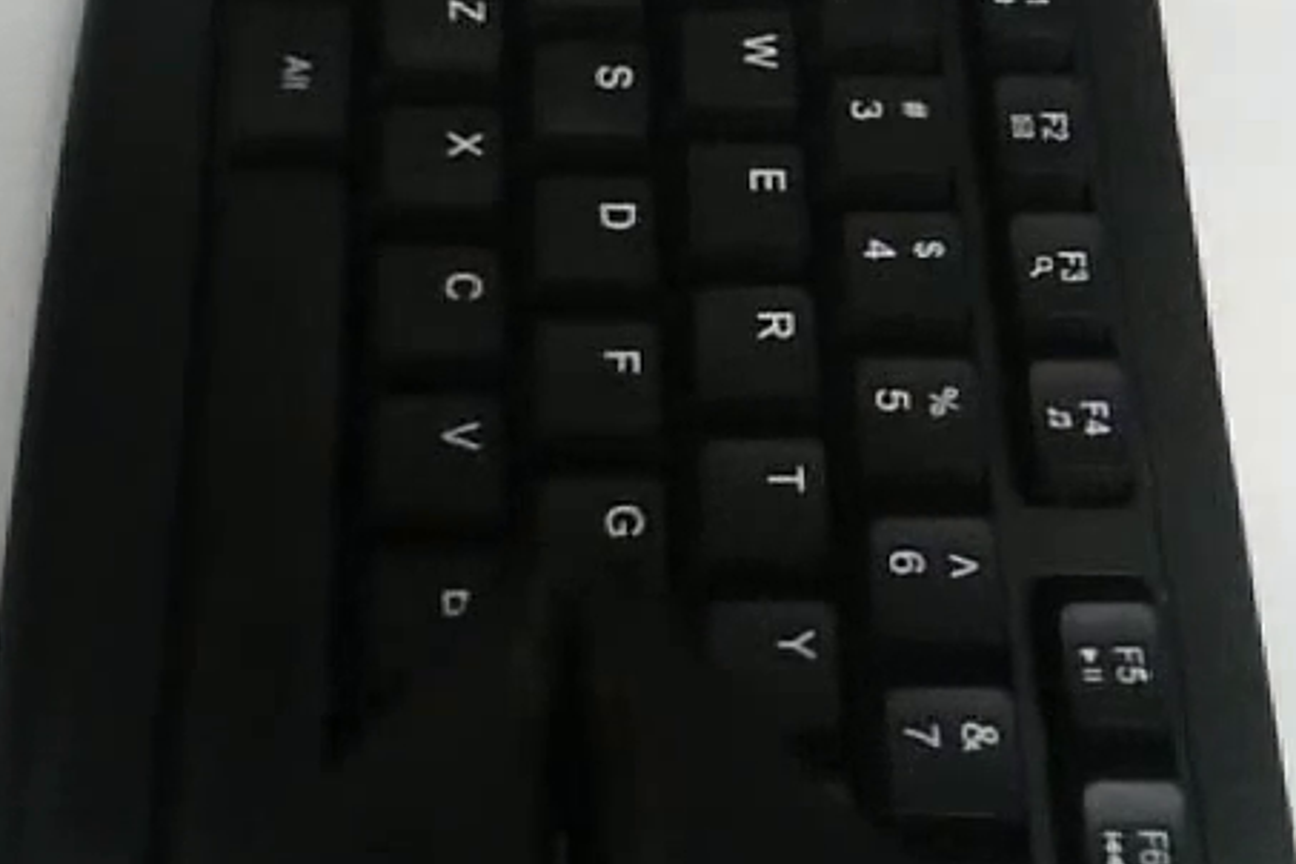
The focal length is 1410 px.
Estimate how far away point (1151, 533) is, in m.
0.166
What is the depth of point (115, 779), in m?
0.153
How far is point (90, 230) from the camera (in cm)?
17.5
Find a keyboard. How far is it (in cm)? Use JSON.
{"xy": [622, 138], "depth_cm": 17.6}
